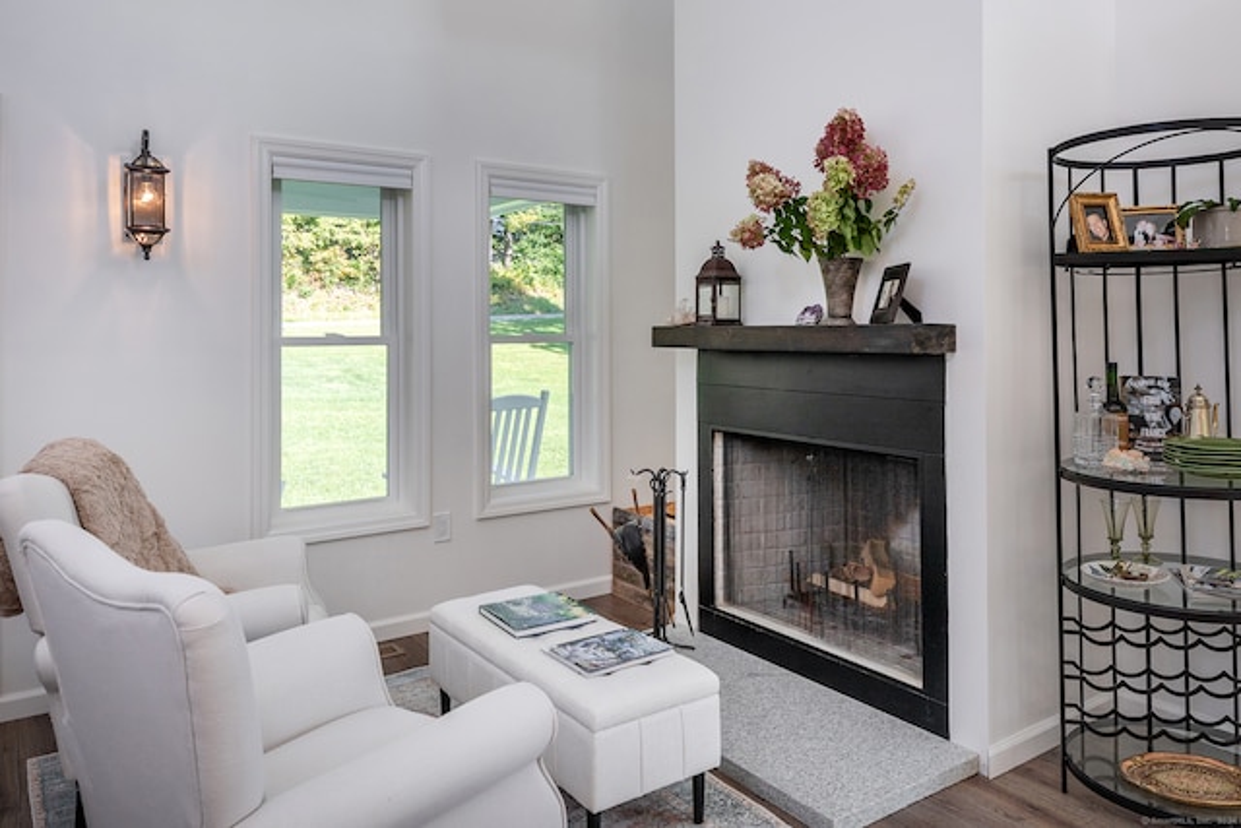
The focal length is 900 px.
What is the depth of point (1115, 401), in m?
2.465
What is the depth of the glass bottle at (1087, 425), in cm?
247.7
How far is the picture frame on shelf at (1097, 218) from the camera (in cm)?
245.3
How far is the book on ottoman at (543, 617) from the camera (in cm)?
263.7
